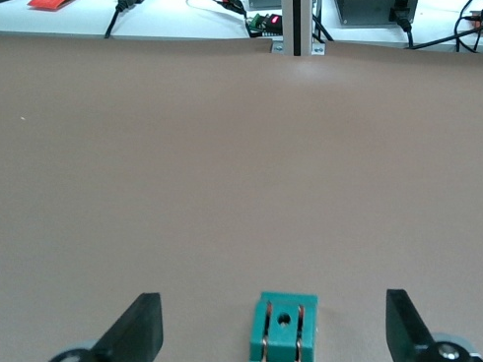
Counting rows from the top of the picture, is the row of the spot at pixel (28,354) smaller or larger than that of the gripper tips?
The row number is larger for the spot at pixel (28,354).
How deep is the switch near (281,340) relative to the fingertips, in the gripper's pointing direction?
The forward offset of the switch near (281,340) from the gripper's fingertips along the approach axis is 7 centimeters.
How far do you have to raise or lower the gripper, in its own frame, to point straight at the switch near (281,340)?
For the arm to point straight at the switch near (281,340), its up/down shift in the gripper frame is 6 centimeters down.
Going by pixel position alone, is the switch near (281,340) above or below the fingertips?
The switch near (281,340) appears below the fingertips in the picture.
